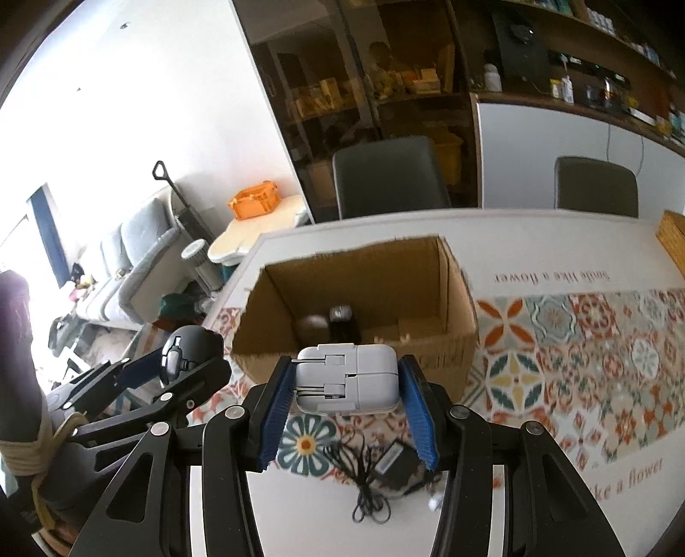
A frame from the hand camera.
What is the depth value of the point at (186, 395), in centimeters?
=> 11 centimeters
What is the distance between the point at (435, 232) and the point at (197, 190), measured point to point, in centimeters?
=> 191 centimeters
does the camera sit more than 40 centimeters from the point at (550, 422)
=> No
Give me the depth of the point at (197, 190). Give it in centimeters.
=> 171 centimeters
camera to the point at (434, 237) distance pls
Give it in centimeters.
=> 29 centimeters
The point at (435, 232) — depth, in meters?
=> 0.55 meters
